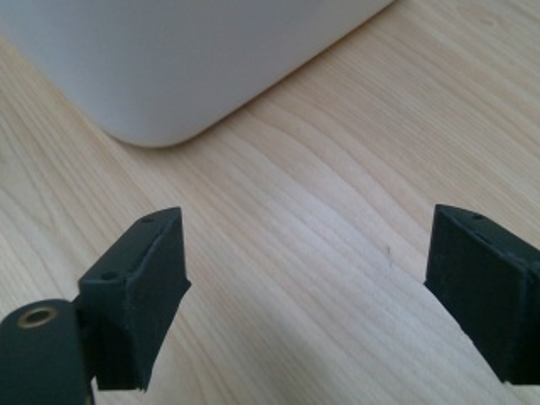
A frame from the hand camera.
How far away from the viewer does the white bin @ (x=164, y=58) sit? Use centimeters. Tell me briefly.

14 cm, roughly.

What depth would a depth sensor at the camera report for the surface at (x=284, y=334)? Use centimeters. Tell me briefly.

Looks like 14 cm.

Quick one: the surface at (x=149, y=22) or the surface at (x=199, y=189), which is farther out from the camera? Answer in a sentence.

The surface at (x=199, y=189) is further away.

